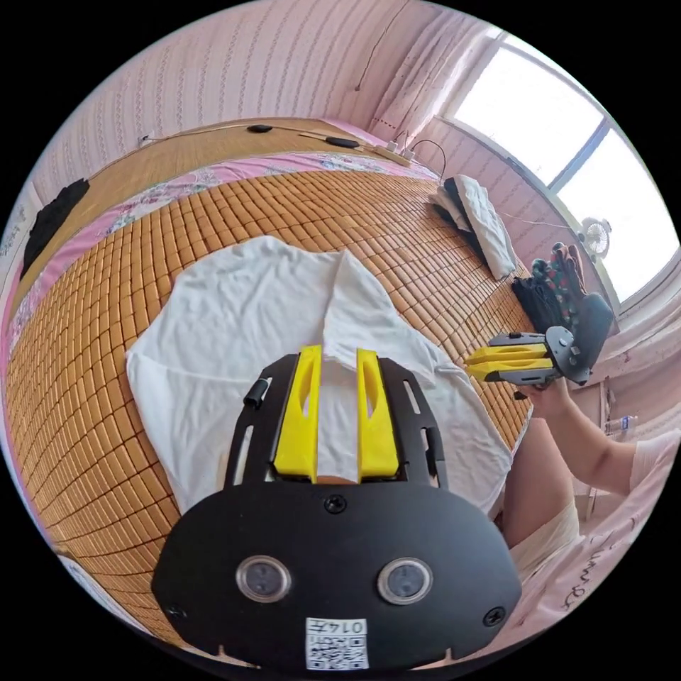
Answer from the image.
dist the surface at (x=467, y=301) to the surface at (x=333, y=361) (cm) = 33.7
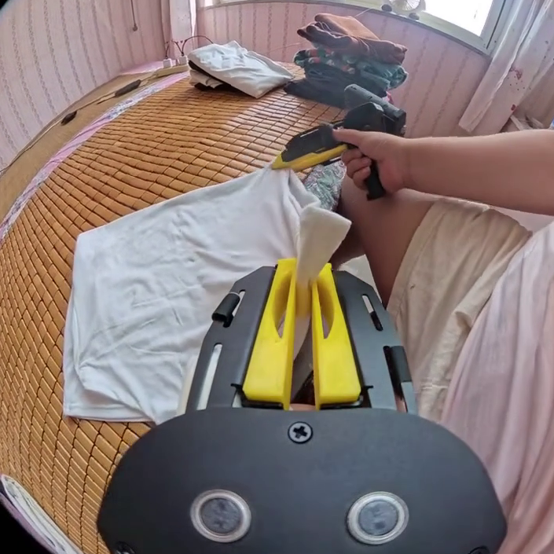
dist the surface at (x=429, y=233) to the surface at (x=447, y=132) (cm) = 152.1
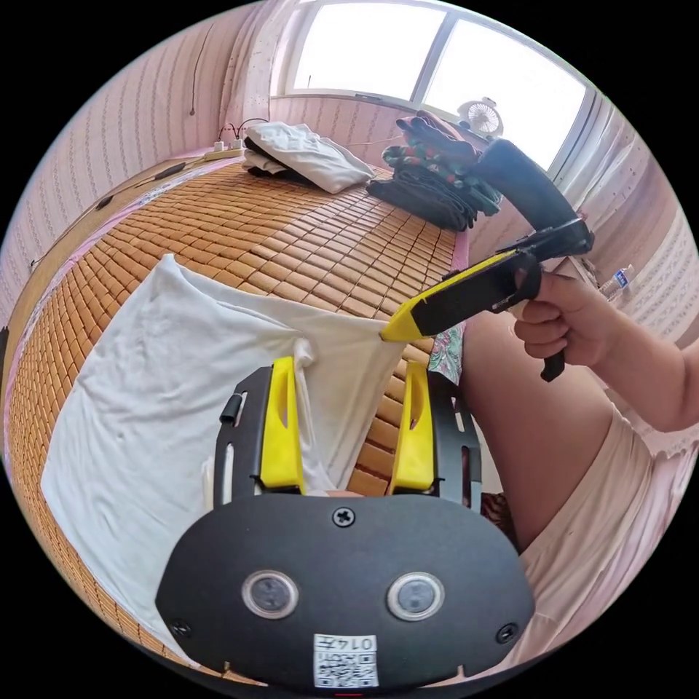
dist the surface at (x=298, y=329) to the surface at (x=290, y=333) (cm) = 0.9
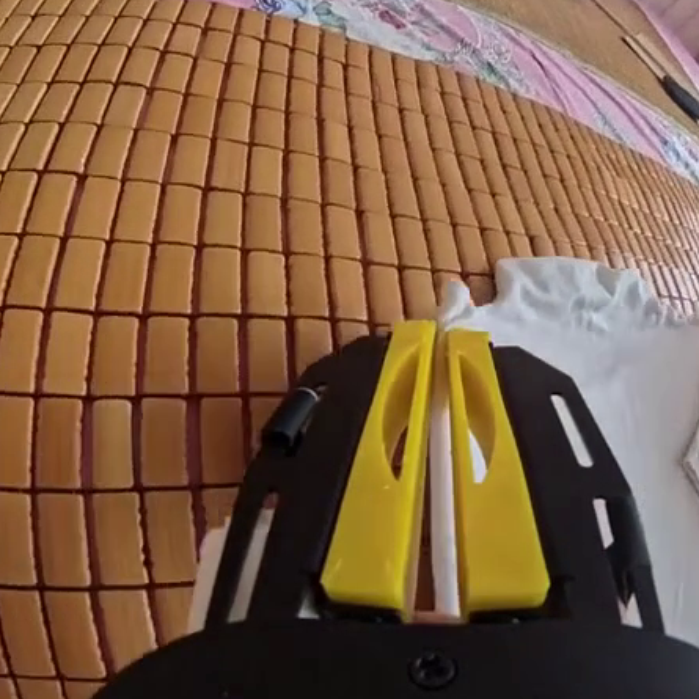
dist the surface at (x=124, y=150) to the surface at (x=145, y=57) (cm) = 9.1
